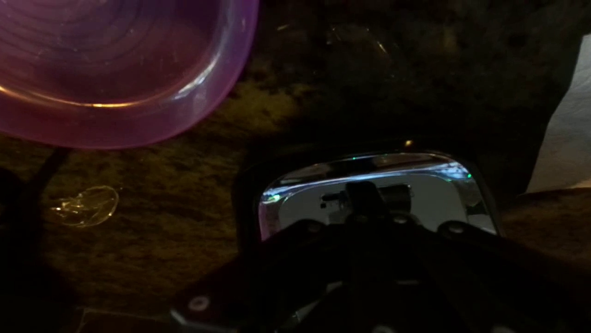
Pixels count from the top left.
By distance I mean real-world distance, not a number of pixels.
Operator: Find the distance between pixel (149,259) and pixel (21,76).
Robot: 23.5 cm.
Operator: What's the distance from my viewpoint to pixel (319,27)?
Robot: 18.0 cm.
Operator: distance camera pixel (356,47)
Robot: 19.1 cm.
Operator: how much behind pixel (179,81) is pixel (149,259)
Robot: 17.9 cm.
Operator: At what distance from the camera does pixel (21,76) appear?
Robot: 17.4 cm.
